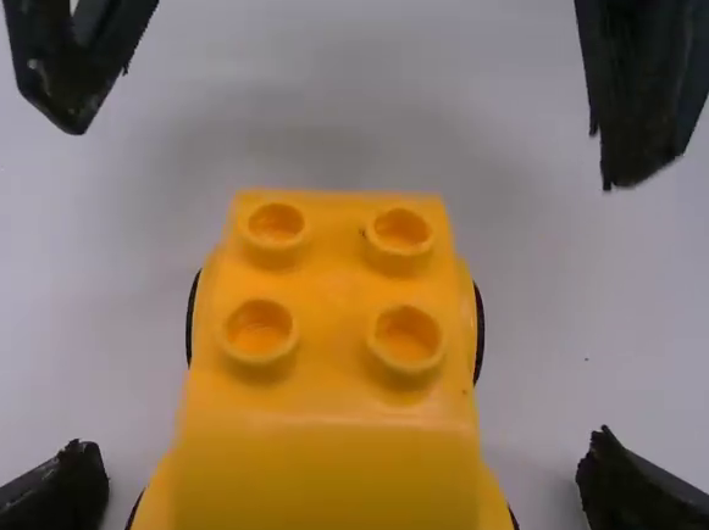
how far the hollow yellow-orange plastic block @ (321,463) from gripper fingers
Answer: Around 4 centimeters to the hollow yellow-orange plastic block @ (321,463).
